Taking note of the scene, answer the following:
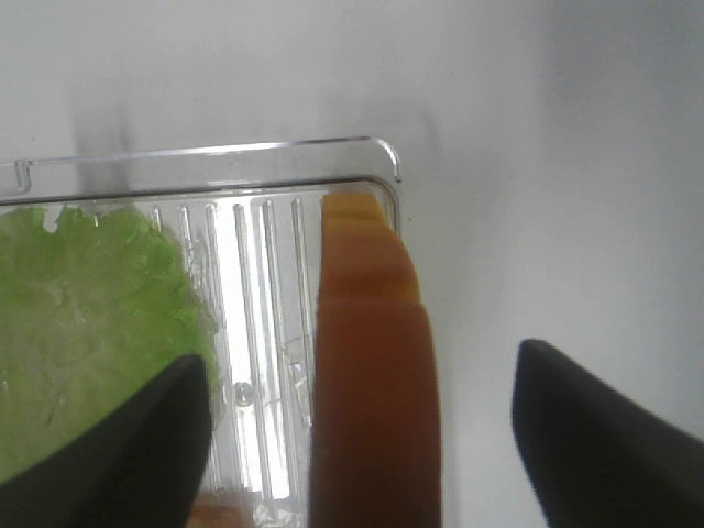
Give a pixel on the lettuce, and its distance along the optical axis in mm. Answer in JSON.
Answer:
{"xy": [88, 330], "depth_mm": 195}

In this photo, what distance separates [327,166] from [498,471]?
5.59 inches

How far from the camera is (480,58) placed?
202mm

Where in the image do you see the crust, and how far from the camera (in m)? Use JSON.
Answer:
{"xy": [369, 385], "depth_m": 0.082}

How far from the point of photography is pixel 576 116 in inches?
7.99

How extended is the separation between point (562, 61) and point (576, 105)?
1.7 cm

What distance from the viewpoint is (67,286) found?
0.622 feet

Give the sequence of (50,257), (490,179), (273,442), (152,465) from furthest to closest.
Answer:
1. (273,442)
2. (490,179)
3. (50,257)
4. (152,465)

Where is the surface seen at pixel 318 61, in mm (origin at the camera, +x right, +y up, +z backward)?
(-12, 67, -201)

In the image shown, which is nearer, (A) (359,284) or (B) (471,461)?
(A) (359,284)

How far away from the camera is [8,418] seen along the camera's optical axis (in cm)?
17.3

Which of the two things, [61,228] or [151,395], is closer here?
[151,395]

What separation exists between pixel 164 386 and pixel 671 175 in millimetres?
190

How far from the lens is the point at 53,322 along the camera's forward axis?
186 millimetres

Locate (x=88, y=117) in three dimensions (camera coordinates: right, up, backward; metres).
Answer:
(-0.099, 0.048, -0.208)

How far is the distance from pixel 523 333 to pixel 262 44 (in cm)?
14.8

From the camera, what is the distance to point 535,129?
0.20 meters

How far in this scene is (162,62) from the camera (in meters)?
0.20

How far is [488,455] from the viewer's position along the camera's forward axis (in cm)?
22.6
